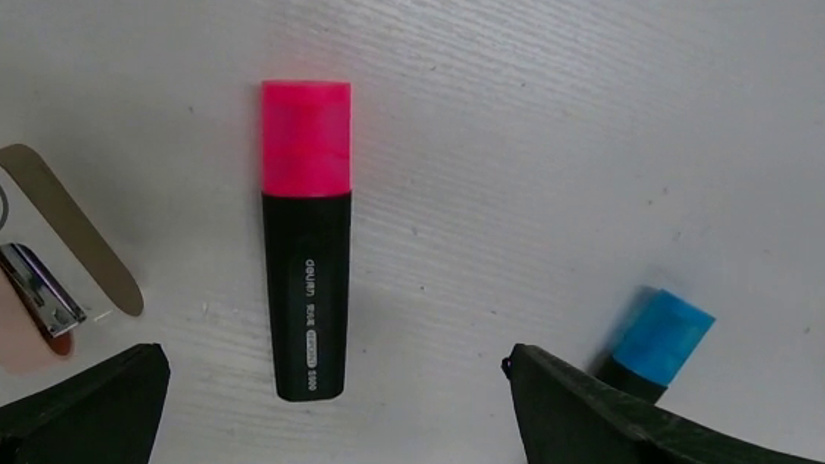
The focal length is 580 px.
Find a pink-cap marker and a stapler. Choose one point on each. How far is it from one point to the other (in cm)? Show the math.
Pink-cap marker: at (307, 256), depth: about 17.9 cm
Stapler: at (11, 263), depth: about 15.8 cm
Offset in the image plane: about 8.0 cm
Depth offset = 17.9 - 15.8 = 2.1 cm
Straight-line distance = sqrt(offset in the image plane^2 + depth offset^2) = sqrt(8.0^2 + 2.1^2) = 8.3 cm
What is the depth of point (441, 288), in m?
0.206
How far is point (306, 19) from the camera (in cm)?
16.9
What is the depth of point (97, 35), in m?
0.161
